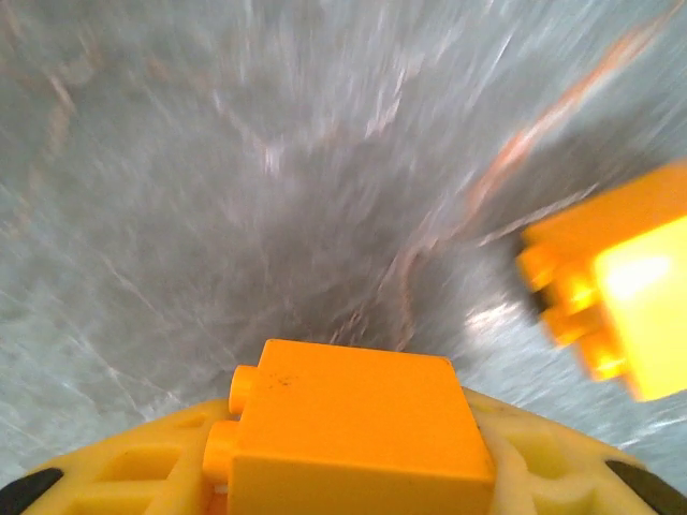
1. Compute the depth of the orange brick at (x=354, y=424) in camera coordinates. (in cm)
It's roughly 6.5 cm from the lens.
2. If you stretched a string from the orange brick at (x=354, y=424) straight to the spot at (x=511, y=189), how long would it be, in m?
Just about 0.068 m.
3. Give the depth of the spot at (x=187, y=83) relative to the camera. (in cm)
Maybe 9.9 cm.
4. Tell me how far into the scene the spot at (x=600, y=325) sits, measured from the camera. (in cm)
Close to 8.1 cm.
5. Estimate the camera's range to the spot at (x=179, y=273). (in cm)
10.9 cm or so.
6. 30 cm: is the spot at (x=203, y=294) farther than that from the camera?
No
